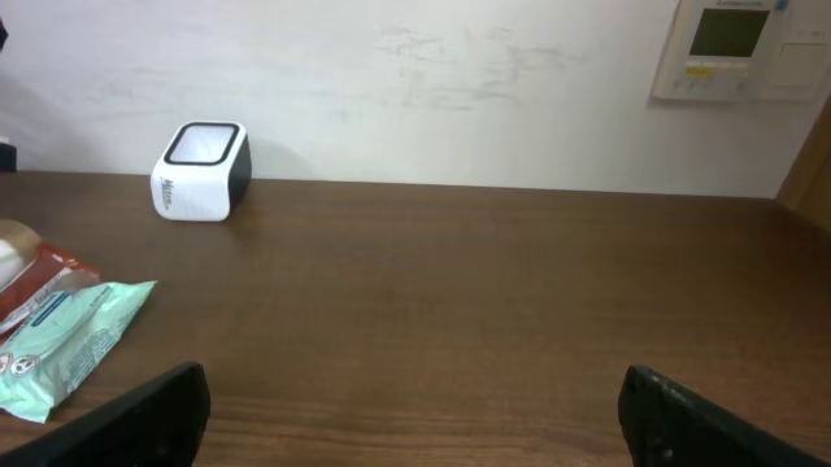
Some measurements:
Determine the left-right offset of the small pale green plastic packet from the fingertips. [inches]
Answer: 9.1 inches left
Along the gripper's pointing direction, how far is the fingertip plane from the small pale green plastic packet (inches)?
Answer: 5.6 inches
